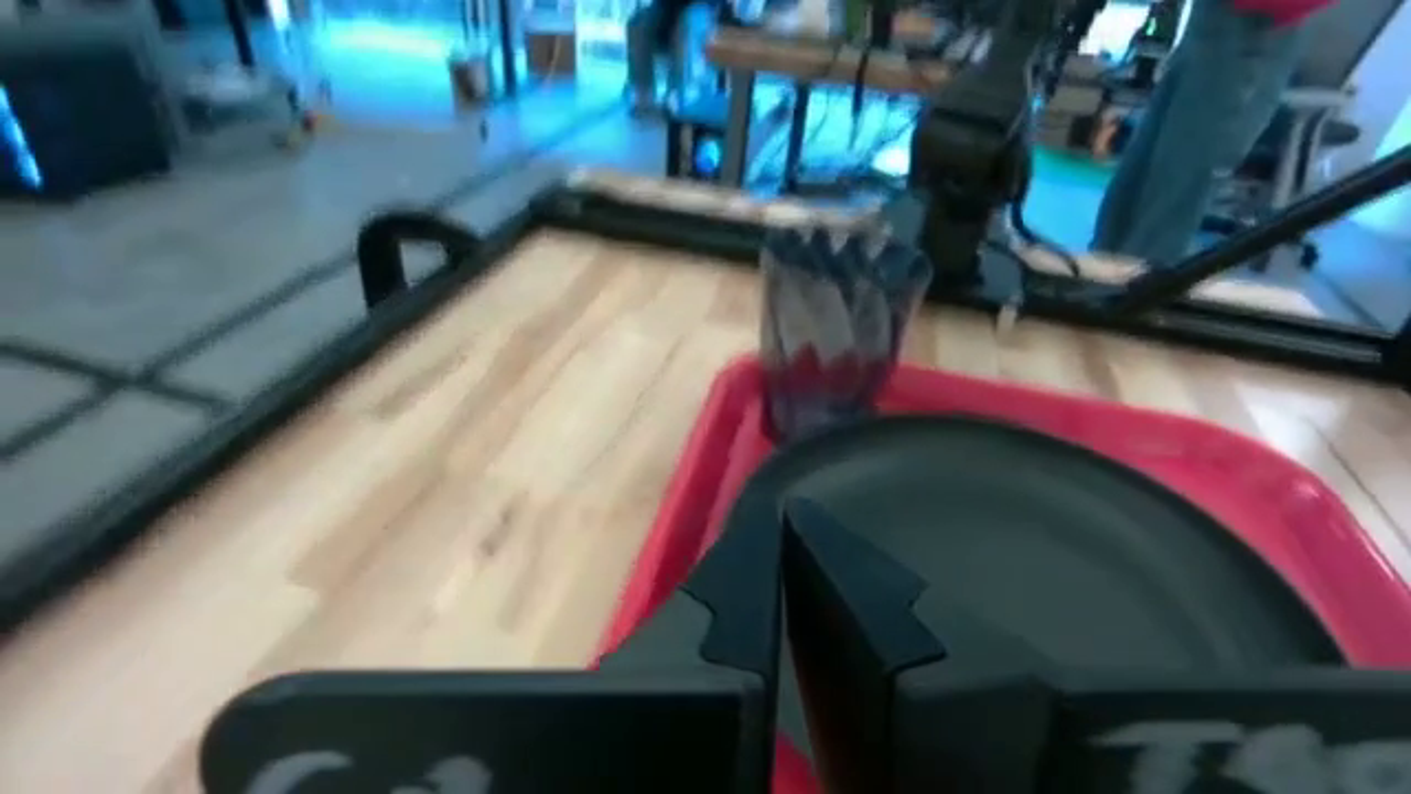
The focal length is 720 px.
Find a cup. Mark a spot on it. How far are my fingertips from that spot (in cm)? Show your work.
Where the fingertips would meet: pixel (779, 529), depth ≈ 11.0 cm
Cup: pixel (845, 276), depth ≈ 36.4 cm
Ahead = object depth - fingertip depth = 36.4 - 11.0 = 25.4 cm
Right of the fingertips ≈ 5.8 cm
Down from the fingertips ≈ -8.4 cm
Total distance = √(ahead² + right² + down²) = √(25.4² + 5.8² + (-8.4)²) = 27.4 cm
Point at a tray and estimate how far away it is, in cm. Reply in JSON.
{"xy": [1262, 495], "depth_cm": 42.3}
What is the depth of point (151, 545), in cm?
31.7
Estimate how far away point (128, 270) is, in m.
2.207
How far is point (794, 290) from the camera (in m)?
0.371
